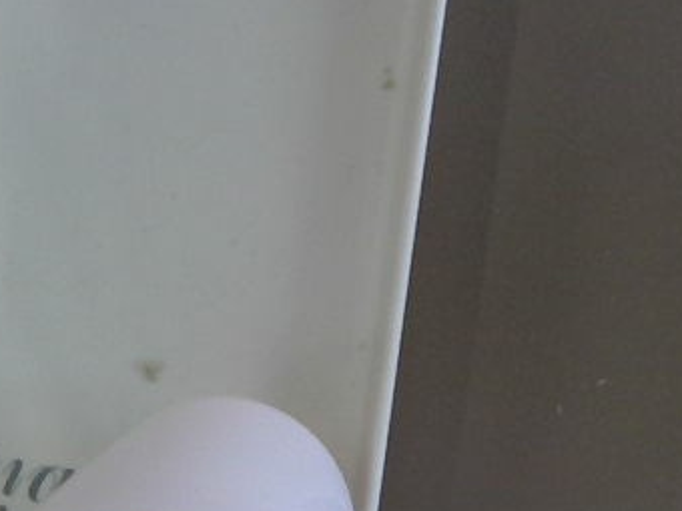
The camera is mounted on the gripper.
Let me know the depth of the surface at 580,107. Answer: 21.5 cm
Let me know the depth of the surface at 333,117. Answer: 22.0 cm
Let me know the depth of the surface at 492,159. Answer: 21.9 cm
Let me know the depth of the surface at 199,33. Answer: 22.1 cm
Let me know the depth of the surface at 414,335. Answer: 22.6 cm
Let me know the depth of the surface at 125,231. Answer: 23.0 cm
